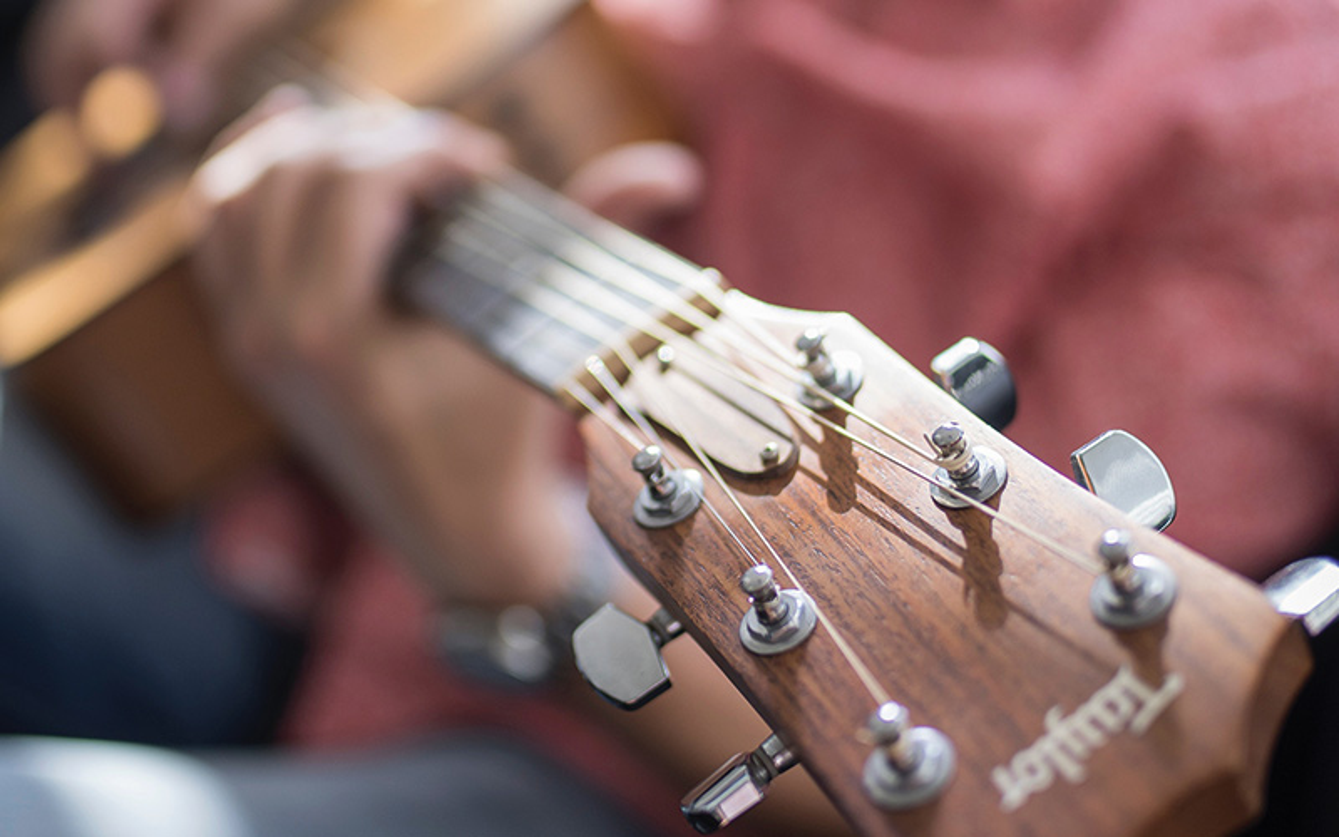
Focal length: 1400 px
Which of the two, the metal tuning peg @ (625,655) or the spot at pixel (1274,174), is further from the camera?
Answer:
Looks like the spot at pixel (1274,174).
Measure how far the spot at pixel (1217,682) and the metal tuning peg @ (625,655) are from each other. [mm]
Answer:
That's roughly 99 mm.
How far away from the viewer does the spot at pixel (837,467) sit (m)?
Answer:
Depth: 0.258 m.
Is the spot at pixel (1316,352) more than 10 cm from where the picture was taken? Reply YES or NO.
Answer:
YES
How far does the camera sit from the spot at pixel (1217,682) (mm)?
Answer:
Estimated at 210 mm.
